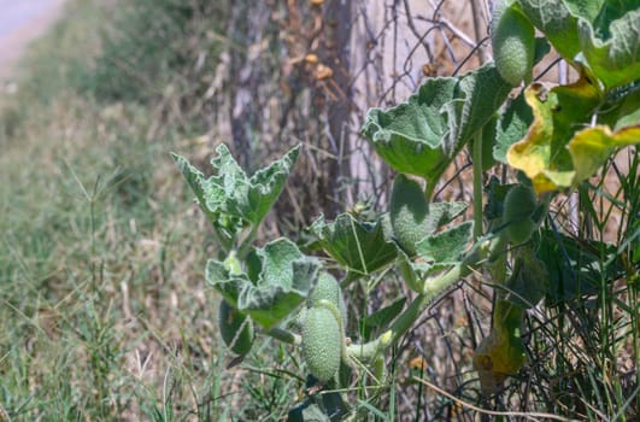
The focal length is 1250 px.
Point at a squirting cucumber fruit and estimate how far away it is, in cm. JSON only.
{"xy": [322, 343], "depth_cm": 68.4}
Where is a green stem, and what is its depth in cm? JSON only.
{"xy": [427, 299], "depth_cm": 71.4}
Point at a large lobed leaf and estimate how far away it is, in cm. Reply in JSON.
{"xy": [435, 121], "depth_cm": 71.0}
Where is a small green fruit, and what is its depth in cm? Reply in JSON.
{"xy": [409, 214], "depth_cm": 69.6}
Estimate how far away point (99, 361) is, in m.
0.982
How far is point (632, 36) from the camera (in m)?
0.622
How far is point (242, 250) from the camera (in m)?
0.691
